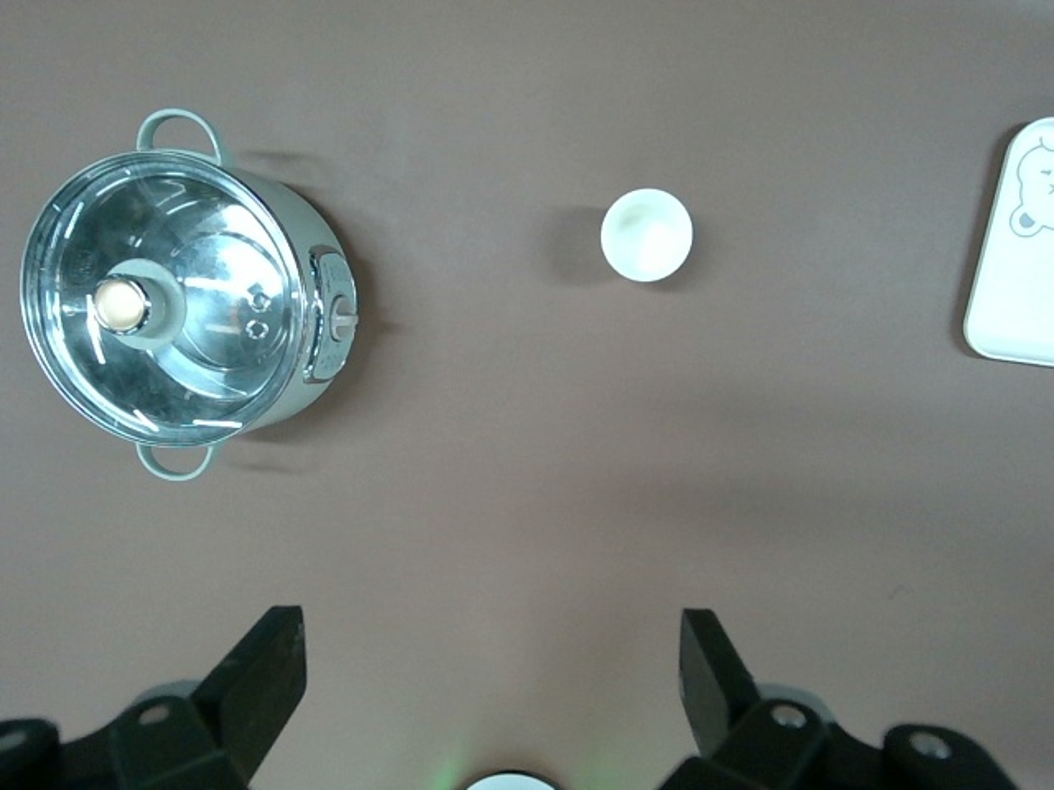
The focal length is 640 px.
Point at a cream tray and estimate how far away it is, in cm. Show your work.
Position in the image: (1012, 247)
Opposite edges: (1007, 145), (1007, 361)
Apparent size = 361 − 145 = 216 px
Actual size ≈ 20.2 cm
Depth = focal length × actual size ÷ apparent size = 640 × 20.2 ÷ 216 = 59.9 cm
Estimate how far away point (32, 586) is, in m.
0.719
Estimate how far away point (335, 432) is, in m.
0.673
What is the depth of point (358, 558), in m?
0.694
